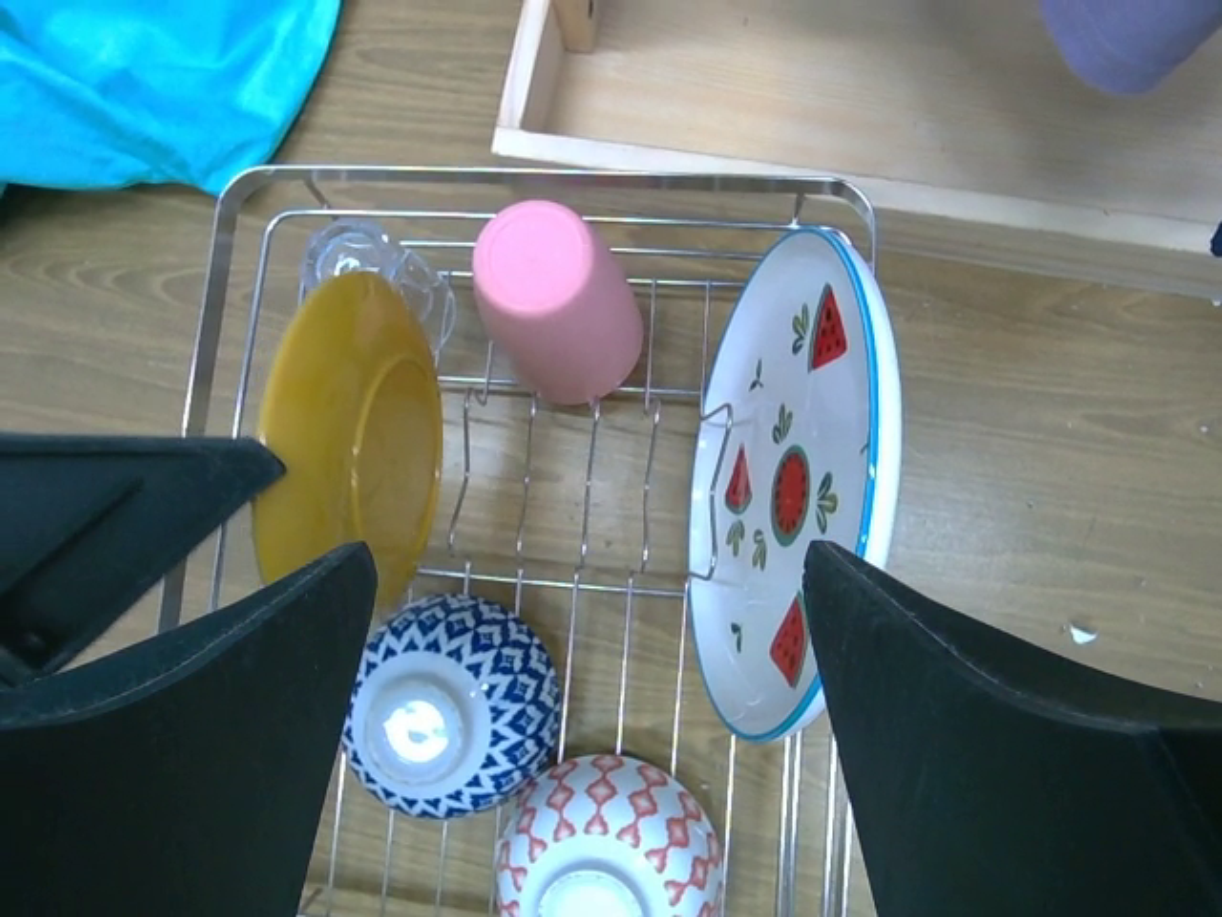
If I pad the canvas so the yellow plate near (350, 419) ends up centred, which side needs no padding, left or right?
[A] right
[B] left
Answer: [A]
To back away from the big white plate near (799, 396), should the gripper move toward the left or right side of the image?
[A] right
[B] left
Answer: [B]
